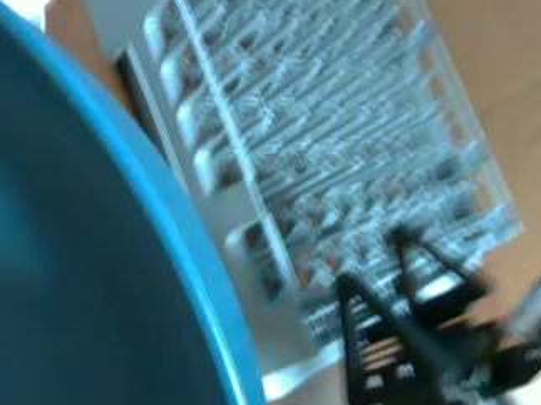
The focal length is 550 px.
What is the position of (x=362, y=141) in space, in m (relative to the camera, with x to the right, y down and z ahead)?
(0.115, -0.075, 0.692)

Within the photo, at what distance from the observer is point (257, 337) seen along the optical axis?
0.413m

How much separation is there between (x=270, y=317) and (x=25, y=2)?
265mm

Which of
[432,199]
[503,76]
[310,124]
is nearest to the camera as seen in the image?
[310,124]

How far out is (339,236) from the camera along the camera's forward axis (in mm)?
597

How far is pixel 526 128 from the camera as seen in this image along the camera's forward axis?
0.839m

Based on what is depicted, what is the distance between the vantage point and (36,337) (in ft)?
0.393

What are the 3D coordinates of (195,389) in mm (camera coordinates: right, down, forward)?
(-15, 36, 103)

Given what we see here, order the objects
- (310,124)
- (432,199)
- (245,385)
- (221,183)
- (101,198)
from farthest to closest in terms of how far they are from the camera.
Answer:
(432,199), (310,124), (221,183), (101,198), (245,385)

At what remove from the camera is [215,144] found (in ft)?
1.397

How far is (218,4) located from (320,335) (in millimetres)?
339

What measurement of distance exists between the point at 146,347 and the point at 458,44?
873mm

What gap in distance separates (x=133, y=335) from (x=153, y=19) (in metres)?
0.385

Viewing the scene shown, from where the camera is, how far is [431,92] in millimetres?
816

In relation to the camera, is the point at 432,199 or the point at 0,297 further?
the point at 432,199

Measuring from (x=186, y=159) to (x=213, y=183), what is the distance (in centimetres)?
3.0

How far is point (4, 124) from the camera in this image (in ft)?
0.352

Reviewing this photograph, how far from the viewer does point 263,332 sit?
0.409 metres

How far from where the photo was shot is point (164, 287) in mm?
103

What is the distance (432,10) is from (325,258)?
51.7 centimetres

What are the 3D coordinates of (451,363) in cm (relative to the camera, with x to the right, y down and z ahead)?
(9.6, 8.6, 28.5)

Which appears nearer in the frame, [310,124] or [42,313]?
[42,313]
